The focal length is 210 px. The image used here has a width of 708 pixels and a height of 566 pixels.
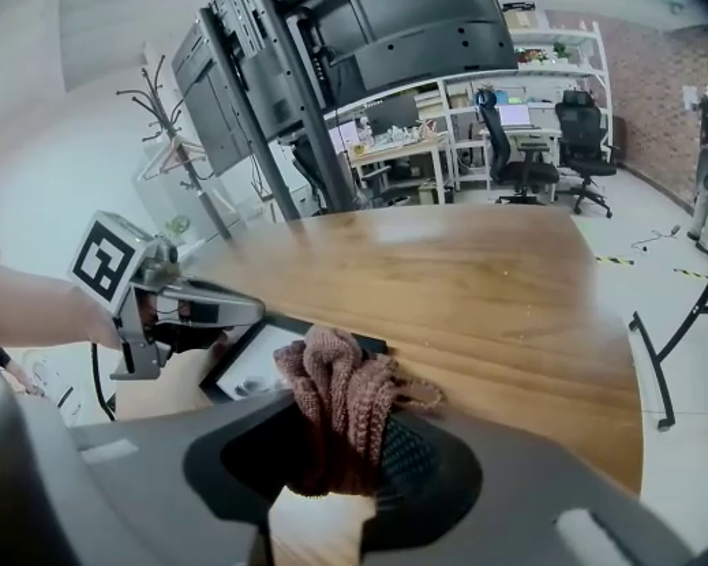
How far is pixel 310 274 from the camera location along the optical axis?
29.8cm

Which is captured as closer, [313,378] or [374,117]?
[313,378]

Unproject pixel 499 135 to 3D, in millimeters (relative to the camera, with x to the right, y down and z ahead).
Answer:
(1213, -1211, 1315)

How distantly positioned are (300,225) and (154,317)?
0.432 m

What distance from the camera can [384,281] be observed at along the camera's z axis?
0.235 meters

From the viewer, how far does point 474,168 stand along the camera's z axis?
2.522 meters

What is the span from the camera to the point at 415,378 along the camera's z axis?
5.40 inches

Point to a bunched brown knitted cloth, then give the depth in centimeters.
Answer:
[343,386], 8.1 centimeters

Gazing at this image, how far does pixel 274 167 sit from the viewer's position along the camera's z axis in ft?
1.754

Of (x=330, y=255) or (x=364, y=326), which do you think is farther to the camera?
(x=330, y=255)

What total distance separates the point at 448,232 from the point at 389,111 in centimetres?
263.5

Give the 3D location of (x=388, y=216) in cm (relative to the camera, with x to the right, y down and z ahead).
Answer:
(6.7, -13.1, 39.5)

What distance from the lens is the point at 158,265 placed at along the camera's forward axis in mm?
148

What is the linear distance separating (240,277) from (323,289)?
22.8 cm

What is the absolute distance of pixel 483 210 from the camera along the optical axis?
30.7 centimetres

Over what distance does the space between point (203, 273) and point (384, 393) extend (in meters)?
0.620

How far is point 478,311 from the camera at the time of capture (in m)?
0.165

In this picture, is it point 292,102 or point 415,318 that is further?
point 292,102
